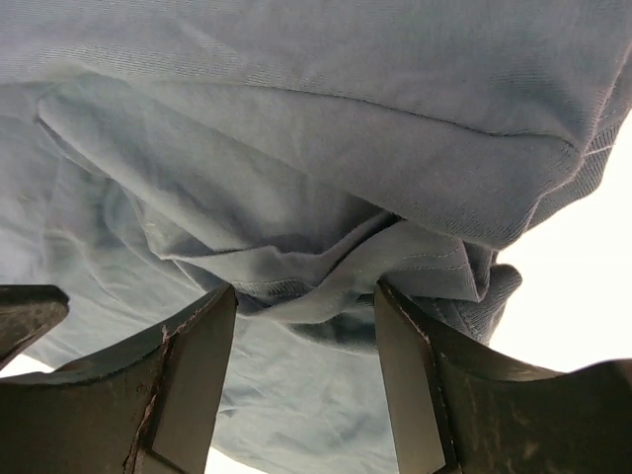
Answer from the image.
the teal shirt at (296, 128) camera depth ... 128 mm
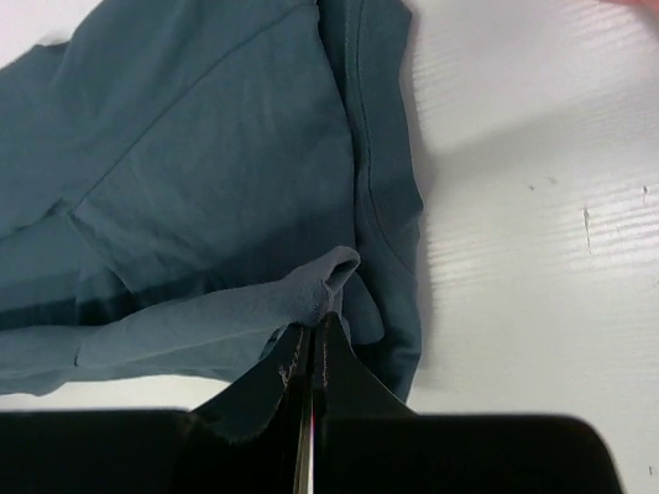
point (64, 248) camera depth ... 340 mm
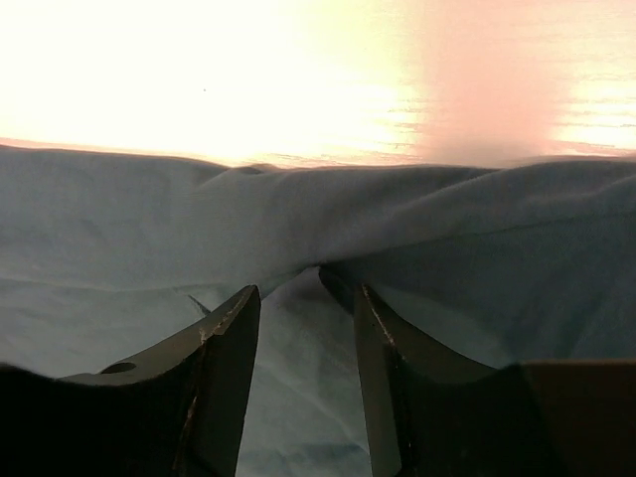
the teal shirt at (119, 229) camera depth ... 204 mm
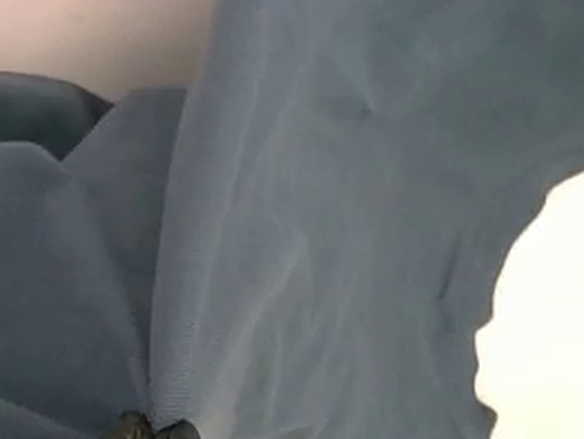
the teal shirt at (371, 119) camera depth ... 371 mm
